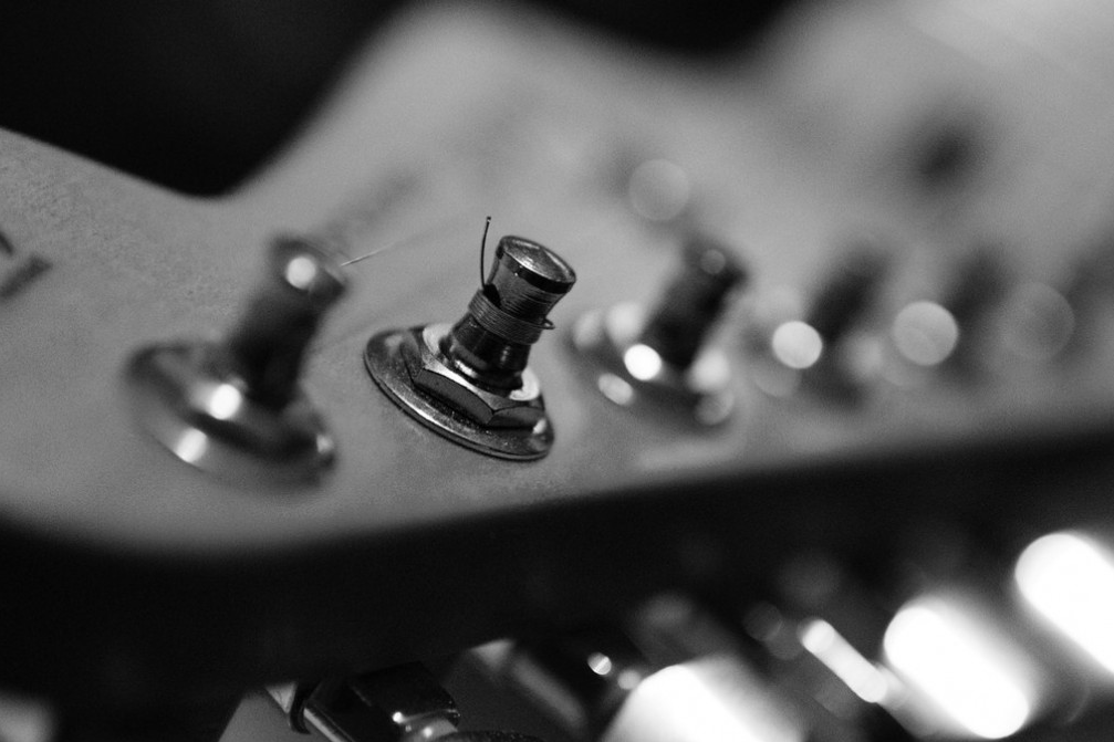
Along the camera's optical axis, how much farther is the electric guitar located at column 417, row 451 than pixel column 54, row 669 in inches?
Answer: 0.9 in
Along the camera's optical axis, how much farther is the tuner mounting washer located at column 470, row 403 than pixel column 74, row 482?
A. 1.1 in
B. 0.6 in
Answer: A. 1.1 in
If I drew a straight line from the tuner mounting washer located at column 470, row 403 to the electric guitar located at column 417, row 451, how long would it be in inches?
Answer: 0.3 in
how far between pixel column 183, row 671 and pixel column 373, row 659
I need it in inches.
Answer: 0.7 in
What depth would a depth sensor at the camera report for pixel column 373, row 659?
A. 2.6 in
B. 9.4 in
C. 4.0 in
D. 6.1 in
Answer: D. 6.1 in
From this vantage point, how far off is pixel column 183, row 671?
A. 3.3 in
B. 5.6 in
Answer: B. 5.6 in
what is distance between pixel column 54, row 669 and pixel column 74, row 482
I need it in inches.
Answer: 0.5 in
